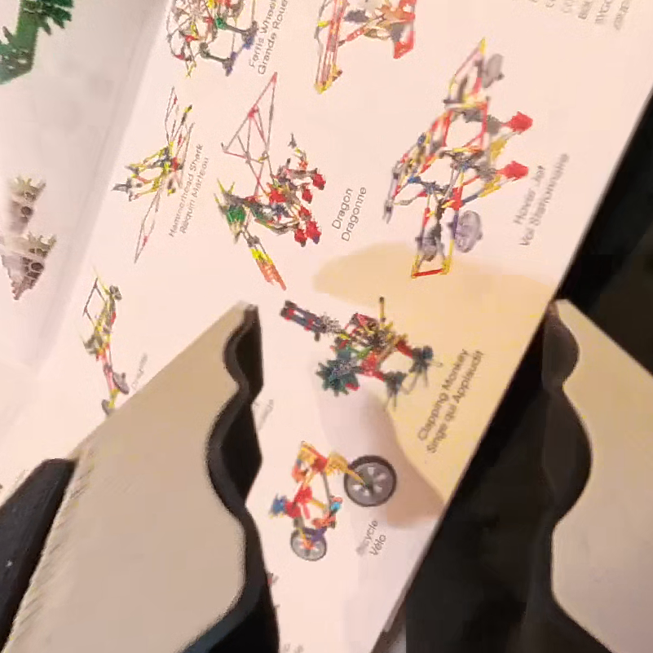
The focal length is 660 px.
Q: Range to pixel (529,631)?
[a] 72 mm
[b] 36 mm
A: a
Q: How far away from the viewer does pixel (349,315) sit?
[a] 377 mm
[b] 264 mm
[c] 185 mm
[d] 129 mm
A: c
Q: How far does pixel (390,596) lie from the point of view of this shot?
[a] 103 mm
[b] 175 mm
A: b
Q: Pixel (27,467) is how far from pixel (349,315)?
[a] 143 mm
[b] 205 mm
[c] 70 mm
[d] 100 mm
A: a
